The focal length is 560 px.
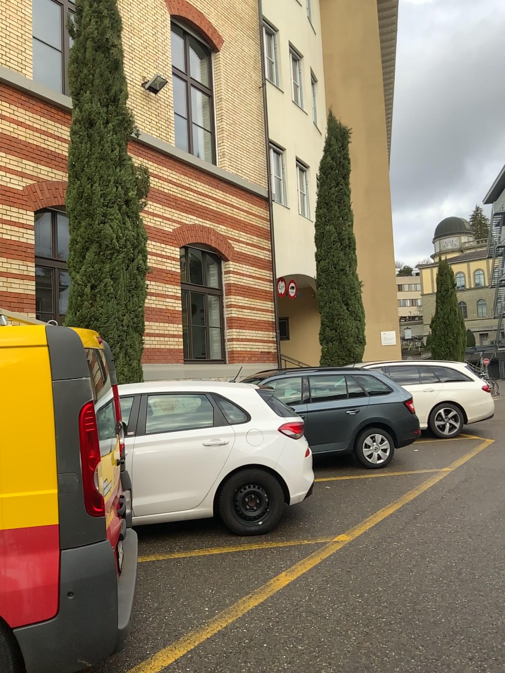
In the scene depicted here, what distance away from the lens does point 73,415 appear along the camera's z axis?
263 centimetres

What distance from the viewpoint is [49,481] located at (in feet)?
8.40

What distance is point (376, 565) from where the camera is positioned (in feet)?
14.0

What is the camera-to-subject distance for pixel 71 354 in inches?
105

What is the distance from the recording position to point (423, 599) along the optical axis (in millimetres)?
3680

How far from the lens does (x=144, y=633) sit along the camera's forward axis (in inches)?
130

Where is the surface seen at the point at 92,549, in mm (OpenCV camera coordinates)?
(-740, 1024, 2600)

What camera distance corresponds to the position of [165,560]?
4.68 metres

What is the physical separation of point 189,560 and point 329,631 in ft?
5.42

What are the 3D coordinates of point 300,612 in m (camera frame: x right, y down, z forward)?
(0.31, 1.80, 3.56)

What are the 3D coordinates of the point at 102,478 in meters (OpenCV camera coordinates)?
(-0.74, 0.74, 2.78)

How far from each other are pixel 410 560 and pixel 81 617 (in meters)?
2.71

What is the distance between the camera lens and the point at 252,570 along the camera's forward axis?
14.2ft

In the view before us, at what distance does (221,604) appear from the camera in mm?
3686
